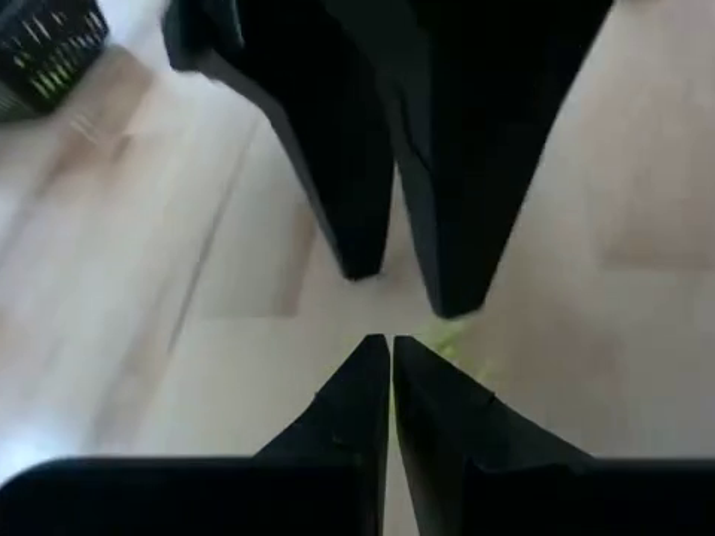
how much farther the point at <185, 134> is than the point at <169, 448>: 9.5 centimetres
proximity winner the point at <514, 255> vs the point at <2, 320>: the point at <514, 255>
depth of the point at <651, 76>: 16.1 centimetres
